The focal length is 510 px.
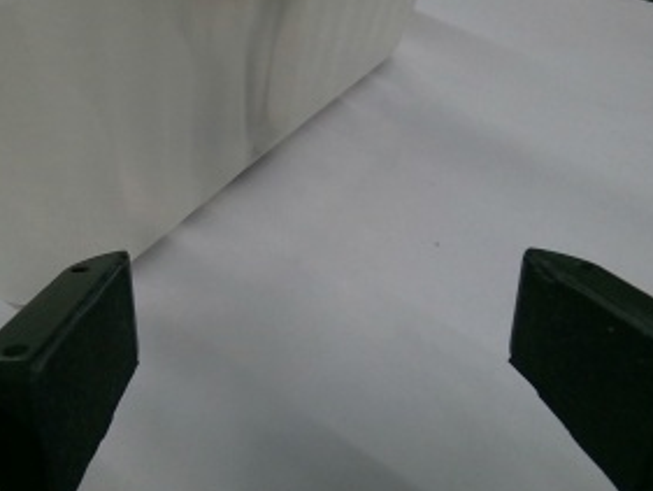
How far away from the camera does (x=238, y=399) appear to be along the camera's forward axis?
136 millimetres

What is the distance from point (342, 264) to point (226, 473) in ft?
0.251

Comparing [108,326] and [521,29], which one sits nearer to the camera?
[108,326]

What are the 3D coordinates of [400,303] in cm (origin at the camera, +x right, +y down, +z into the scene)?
(2.4, 1.9, 16.7)

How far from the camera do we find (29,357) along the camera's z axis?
0.190 ft

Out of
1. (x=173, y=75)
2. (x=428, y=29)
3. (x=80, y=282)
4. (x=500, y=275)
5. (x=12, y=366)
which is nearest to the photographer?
(x=12, y=366)

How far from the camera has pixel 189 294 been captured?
153mm

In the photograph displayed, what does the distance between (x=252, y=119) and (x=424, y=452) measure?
0.371ft

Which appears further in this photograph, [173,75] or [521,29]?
[521,29]

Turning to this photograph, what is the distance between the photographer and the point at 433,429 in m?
0.141

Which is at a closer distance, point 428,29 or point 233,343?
point 233,343

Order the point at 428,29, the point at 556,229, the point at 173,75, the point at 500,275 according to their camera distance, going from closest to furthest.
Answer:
1. the point at 173,75
2. the point at 500,275
3. the point at 556,229
4. the point at 428,29

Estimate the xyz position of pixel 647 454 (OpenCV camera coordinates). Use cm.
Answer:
(4.4, 2.9, 7.4)

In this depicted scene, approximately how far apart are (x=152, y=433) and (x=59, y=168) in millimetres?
69

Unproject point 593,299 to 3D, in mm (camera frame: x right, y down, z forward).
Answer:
(41, 8, 82)

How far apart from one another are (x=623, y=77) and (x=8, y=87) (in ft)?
1.012

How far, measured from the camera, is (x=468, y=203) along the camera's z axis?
20.3cm

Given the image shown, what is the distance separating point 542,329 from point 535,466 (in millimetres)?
66

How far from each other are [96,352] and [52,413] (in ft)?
0.047

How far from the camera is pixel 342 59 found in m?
0.205

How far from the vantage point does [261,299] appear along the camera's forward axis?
157 millimetres

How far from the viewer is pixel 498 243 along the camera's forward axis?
192 millimetres

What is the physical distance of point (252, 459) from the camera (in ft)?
0.414
